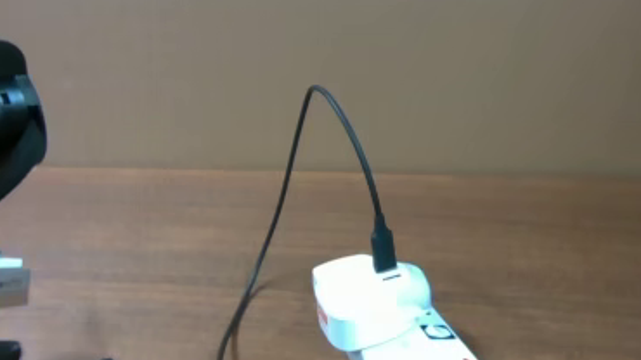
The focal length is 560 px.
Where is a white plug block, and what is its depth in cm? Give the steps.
Pixel: (371, 303)
Edge pixels: (317, 314), (427, 281)
Span in pixels = √((427 − 317)² + (314 − 281)²) = 115 px
Actual span ≈ 7.1 cm
Distance from the camera = focal length × actual span ÷ span in pixels = 560 × 7.1 ÷ 115 = 34.6 cm
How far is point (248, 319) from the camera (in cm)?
41.3
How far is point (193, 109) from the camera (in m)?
0.650
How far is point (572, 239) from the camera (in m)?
0.506
